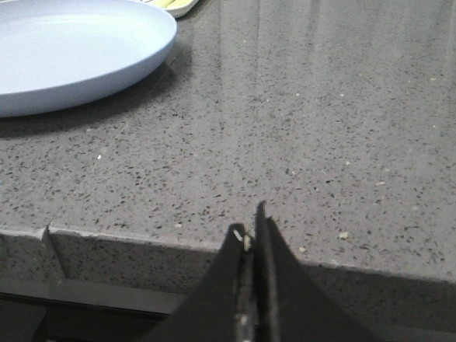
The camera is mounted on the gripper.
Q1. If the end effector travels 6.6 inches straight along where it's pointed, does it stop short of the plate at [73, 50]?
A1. Yes.

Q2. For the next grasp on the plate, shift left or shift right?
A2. Left.

